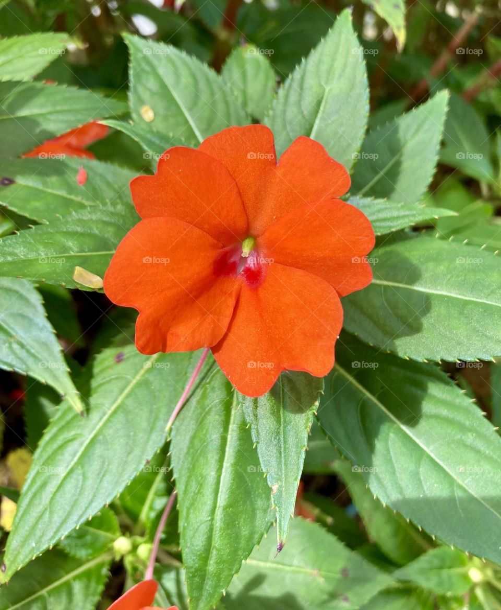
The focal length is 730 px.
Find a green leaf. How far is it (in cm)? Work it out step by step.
Location: (283, 437)
Edge pixels: (279, 549), (287, 374)
Span in pixels = √((287 - 279)² + (549 - 374)²) = 175 px
True span ≈ 3.9 cm
Depth = focal length × true span / span in pixels = 730 × 3.9 / 175 = 16.3 cm
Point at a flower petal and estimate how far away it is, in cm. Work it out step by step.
Location: (273, 177)
Edge pixels: (199, 148), (345, 192)
Span in pixels = √((345 - 199)² + (192 - 148)²) = 152 px
True span ≈ 3.2 cm
Depth = focal length × true span / span in pixels = 730 × 3.2 / 152 = 15.4 cm
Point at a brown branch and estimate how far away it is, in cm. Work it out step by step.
Location: (445, 56)
Edge pixels: (413, 99), (477, 13)
Span in pixels = √((477 - 413)² + (99 - 13)²) = 107 px
True span ≈ 4.4 cm
Depth = focal length × true span / span in pixels = 730 × 4.4 / 107 = 30.0 cm
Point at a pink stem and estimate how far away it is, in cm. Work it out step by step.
Location: (158, 537)
Edge pixels: (145, 579), (174, 489)
Span in pixels = √((174 - 145)² + (579 - 489)²) = 95 px
True span ≈ 2.5 cm
Depth = focal length × true span / span in pixels = 730 × 2.5 / 95 = 19.2 cm
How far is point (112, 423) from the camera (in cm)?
18.9
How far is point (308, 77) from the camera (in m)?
0.201
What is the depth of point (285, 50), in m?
0.299
